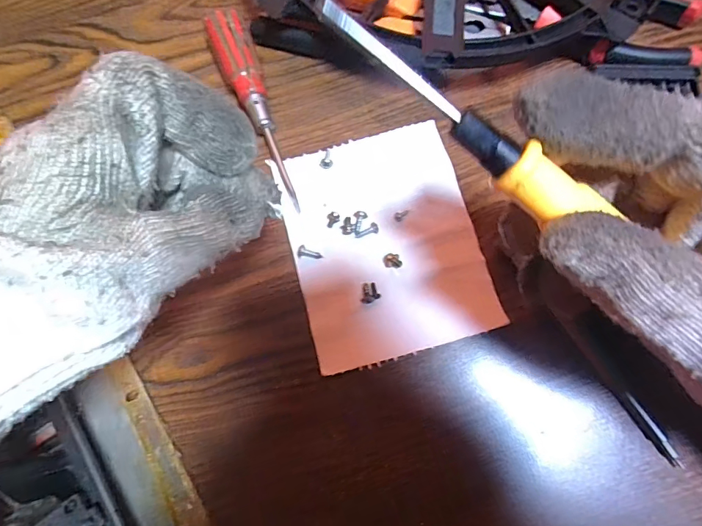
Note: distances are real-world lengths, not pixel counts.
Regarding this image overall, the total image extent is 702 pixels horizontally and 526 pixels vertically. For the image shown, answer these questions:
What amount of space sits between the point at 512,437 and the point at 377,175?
0.538 ft

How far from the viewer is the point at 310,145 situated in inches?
10.74

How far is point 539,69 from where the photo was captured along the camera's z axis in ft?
0.907

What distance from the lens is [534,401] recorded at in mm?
234

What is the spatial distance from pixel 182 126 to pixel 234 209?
3.5 cm

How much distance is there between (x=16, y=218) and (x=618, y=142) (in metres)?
0.178

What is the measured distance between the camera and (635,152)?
13.5 centimetres

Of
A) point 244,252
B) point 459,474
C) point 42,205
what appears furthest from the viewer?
point 244,252

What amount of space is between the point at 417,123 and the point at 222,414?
205 millimetres

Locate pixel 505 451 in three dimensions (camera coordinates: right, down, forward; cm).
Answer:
(8.2, 10.0, 23.3)

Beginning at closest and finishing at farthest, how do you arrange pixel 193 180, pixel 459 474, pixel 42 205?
pixel 42 205, pixel 193 180, pixel 459 474

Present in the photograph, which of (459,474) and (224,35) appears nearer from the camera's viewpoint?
(459,474)

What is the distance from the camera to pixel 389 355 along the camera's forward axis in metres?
0.237

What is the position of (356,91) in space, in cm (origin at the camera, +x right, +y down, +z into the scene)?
(0.4, -11.0, 28.2)

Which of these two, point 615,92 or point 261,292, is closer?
point 615,92

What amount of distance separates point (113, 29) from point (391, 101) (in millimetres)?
201

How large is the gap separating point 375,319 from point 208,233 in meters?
0.114

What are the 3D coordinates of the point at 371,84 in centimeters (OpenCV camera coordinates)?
(1.3, -11.4, 28.2)

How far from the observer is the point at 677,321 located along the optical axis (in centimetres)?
12.7

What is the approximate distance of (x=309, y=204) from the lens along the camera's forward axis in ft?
0.861

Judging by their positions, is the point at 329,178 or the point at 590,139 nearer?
the point at 590,139

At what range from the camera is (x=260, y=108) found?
26.9cm

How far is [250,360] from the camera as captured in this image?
24.7 centimetres
